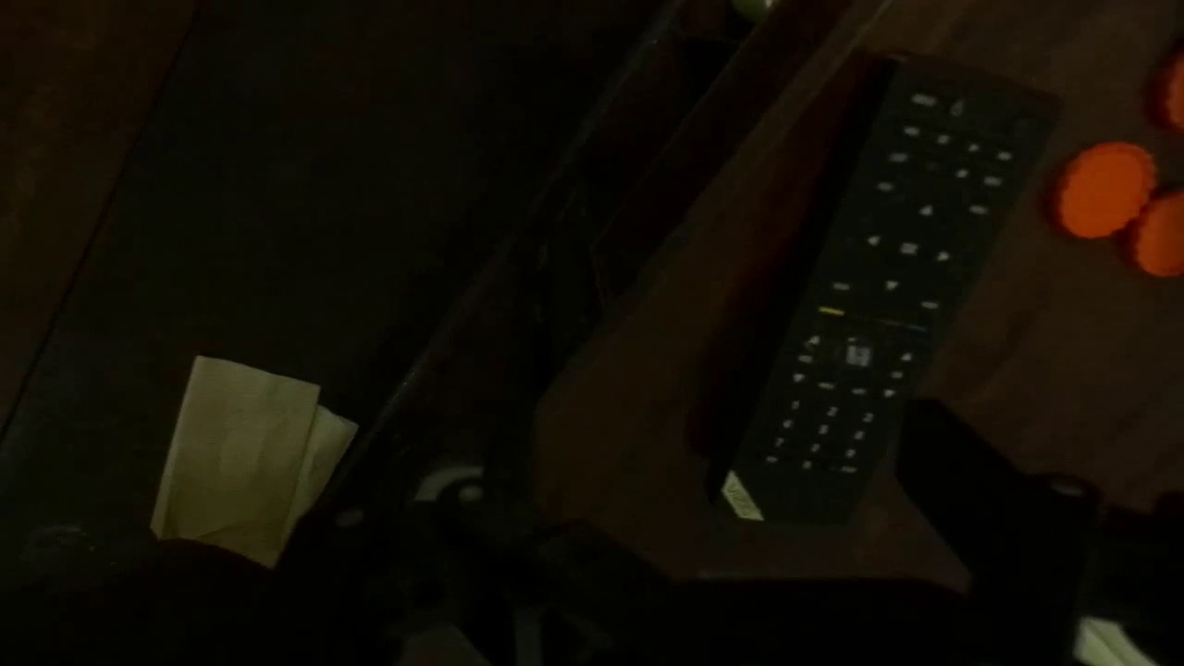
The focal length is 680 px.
[request] Pretend the robot grabs the black remote control and brings it to the paper at [261, 442]. Does the gripper carry it left or right in the frame?
1) right
2) left
[reply] 2
[request] To get the paper at [261, 442] over to the black remote control, would it have to move closer to the camera or farther from the camera?
1) farther
2) closer
[reply] 2
[request] relative to the paper at [261, 442], is the black remote control down or up in the photo
1) down
2) up
[reply] 2
